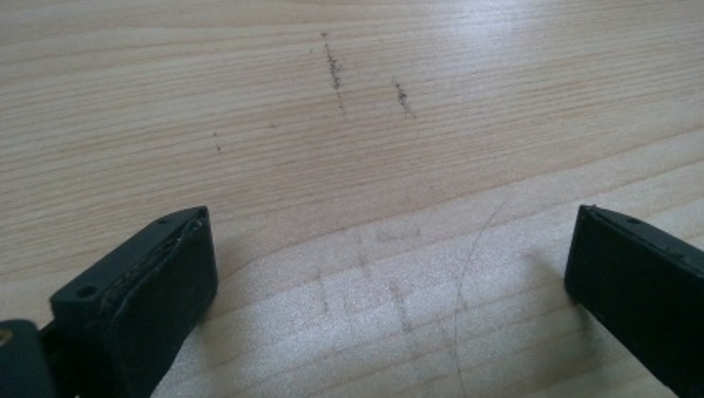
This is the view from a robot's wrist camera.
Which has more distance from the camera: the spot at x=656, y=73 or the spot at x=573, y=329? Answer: The spot at x=656, y=73.
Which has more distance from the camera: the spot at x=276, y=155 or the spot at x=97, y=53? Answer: The spot at x=97, y=53.
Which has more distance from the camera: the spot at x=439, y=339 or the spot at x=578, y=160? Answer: The spot at x=578, y=160.
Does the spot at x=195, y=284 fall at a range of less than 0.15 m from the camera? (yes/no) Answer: Yes.
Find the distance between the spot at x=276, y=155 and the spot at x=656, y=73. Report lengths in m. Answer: 0.139 m.
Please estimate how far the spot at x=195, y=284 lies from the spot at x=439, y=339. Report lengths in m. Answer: 0.060 m.
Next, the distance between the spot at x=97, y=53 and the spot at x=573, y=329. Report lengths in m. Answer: 0.183 m.
